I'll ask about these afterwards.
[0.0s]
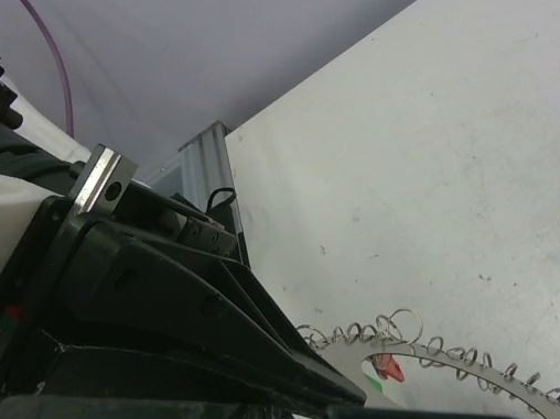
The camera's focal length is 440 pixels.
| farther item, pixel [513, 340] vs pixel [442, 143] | pixel [442, 143] |
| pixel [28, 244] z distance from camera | 11 cm |
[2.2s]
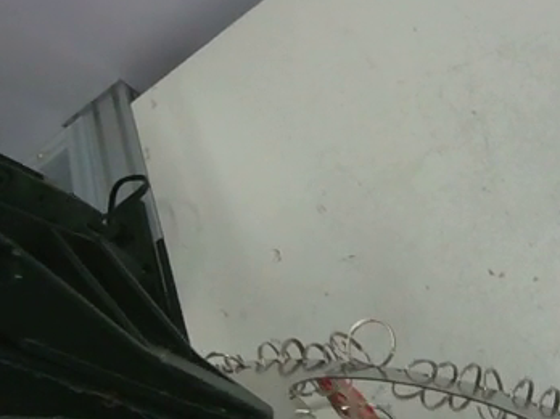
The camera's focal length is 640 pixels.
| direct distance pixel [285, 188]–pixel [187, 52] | 31 cm |
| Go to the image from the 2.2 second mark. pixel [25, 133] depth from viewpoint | 77 cm |
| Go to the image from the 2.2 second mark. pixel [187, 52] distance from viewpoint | 74 cm |
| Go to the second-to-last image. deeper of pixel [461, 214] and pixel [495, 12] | pixel [495, 12] |
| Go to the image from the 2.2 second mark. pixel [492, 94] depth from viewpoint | 43 cm |
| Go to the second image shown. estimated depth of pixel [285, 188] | 50 cm |
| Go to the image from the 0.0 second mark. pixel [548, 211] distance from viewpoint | 35 cm |
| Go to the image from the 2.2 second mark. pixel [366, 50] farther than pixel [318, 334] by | 10 cm |
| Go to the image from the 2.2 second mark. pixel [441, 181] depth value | 42 cm |
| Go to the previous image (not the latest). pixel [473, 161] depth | 42 cm |
